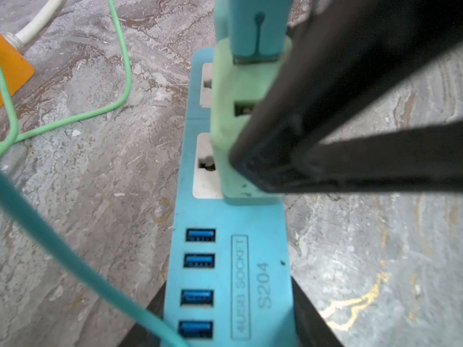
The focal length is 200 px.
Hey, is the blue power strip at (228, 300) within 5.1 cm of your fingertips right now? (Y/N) Y.
